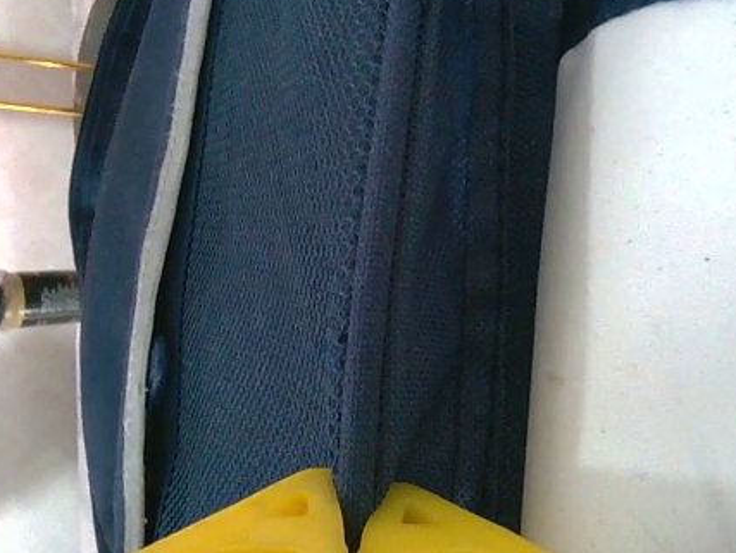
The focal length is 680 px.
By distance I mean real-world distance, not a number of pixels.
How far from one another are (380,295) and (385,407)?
0.051 ft

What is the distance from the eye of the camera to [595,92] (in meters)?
0.113

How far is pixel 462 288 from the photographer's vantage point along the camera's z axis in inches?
4.43

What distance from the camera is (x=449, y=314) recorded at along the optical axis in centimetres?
10.9

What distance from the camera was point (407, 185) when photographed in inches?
3.73

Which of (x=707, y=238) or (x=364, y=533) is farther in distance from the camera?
(x=707, y=238)

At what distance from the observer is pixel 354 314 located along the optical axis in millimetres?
93

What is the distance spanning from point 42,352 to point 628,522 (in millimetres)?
587

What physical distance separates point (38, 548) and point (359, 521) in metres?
0.626

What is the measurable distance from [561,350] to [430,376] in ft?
0.080

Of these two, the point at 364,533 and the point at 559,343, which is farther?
the point at 559,343

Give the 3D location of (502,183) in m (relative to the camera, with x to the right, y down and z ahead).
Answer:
(0.023, -0.016, 0.115)

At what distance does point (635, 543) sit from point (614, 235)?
47 millimetres

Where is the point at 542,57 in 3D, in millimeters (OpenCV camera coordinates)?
(31, -39, 121)

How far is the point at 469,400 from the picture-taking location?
0.373 feet

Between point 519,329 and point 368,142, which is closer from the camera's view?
point 368,142

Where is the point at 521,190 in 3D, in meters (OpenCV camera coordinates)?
(0.027, -0.015, 0.120)

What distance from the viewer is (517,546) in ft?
0.239

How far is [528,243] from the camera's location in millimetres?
122

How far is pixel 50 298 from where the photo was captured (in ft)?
1.433

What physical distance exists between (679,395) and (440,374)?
0.117ft
